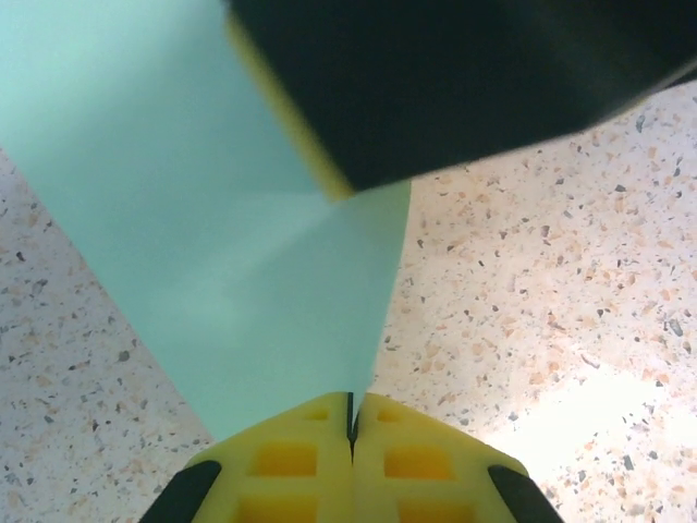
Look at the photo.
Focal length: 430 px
the dark block at 456,87 distance from viewpoint:
46 mm
distance the dark block at 456,87 to the sheet at 218,218:
103 mm
camera-nearest of the spot at pixel 326,460 and the spot at pixel 449,335:
The spot at pixel 326,460
viewer distance to the sheet at 218,218:
134 mm
the spot at pixel 479,332 camera range:
126 mm
